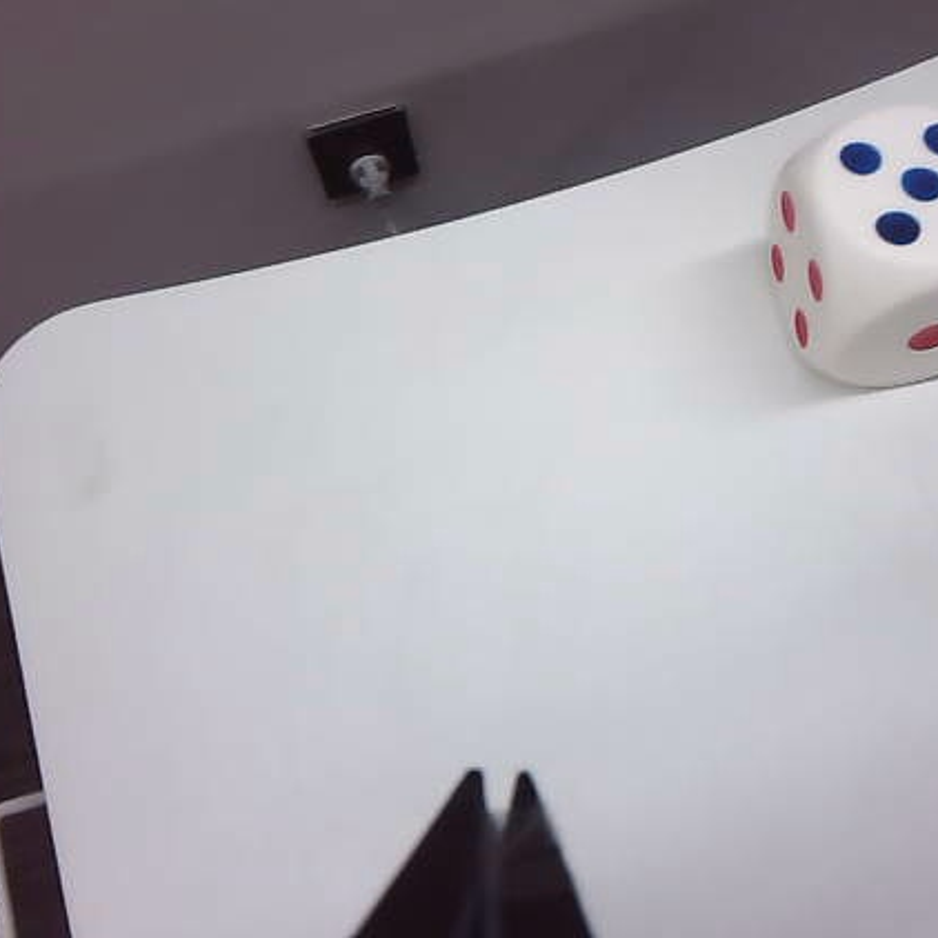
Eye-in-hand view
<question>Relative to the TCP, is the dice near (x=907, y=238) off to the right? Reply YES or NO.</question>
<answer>YES</answer>
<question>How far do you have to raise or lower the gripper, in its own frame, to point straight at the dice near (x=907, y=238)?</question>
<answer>down: 1.7 inches</answer>
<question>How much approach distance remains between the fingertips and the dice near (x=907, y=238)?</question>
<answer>11.0 inches</answer>
